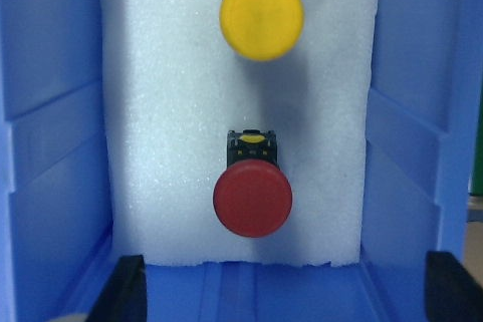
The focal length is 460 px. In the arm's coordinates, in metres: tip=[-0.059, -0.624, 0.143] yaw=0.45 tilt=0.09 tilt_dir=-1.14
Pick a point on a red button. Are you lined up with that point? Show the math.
Red button: at (253, 193)
Where the gripper would land: (271, 191)
Offset right in the image ≈ -0.009 m
Offset up in the image ≈ 0.000 m
Image right, in the arm's axes = (cos(yaw), sin(yaw)) = (cos(0.45), sin(0.45)) = (0.900, 0.435)
Image up, in the arm's axes = (-sin(yaw), cos(yaw)) = (-0.435, 0.900)
Move = offset right × image right + offset up × image up = -0.009 × (0.900, 0.435) + 0.000 × (-0.435, 0.900) = (-0.008, -0.004) m
Goal = tip + move = (-0.059, -0.624) + (-0.008, -0.004) = (-0.067, -0.628) m
Distance to move = √((-0.008)² + (-0.004)²) = 0.009 m
Lined up (within 0.02 m)? 0.009 < 0.02, so yes
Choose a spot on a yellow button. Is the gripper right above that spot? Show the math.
Yellow button: at (261, 8)
Where the gripper would land: (271, 191)
Offset right in the image ≈ -0.004 m
Offset up in the image ≈ 0.088 m
Image right, in the arm's axes = (cos(yaw), sin(yaw)) = (cos(0.45), sin(0.45)) = (0.900, 0.435)
Image up, in the arm's axes = (-sin(yaw), cos(yaw)) = (-0.435, 0.900)
Move = offset right × image right + offset up × image up = -0.004 × (0.900, 0.435) + 0.088 × (-0.435, 0.900) = (-0.042, 0.077) m
Goal = tip + move = (-0.059, -0.624) + (-0.042, 0.077) = (-0.101, -0.547) m
Distance to move = √((-0.042)² + 0.077²) = 0.088 m
Lined up (within 0.02 m)? 0.088 ≥ 0.02, so no
